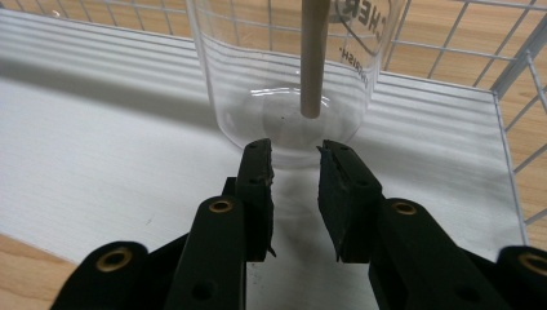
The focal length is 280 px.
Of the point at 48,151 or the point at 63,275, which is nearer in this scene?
the point at 63,275

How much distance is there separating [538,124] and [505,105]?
0.066ft

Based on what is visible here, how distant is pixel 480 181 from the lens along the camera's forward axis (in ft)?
0.401

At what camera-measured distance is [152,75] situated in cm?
17.1

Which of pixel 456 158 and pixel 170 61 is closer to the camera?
pixel 456 158

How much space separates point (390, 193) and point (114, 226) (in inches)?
4.53

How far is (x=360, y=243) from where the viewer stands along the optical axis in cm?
7.5

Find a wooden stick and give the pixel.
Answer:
[311,58]

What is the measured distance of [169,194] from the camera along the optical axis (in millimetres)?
121

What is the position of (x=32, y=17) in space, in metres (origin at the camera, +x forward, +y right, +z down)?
(0.224, -0.193, -0.110)

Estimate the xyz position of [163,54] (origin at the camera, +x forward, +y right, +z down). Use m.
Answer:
(0.185, -0.073, -0.066)

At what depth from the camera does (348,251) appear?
0.250ft

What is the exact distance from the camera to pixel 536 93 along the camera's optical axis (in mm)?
179

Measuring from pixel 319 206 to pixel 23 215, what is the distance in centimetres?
12.4

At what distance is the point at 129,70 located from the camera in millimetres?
176

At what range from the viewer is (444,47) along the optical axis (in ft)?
0.504

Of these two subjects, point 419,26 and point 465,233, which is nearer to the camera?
point 465,233

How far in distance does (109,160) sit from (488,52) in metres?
0.265

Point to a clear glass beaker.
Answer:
(284, 78)
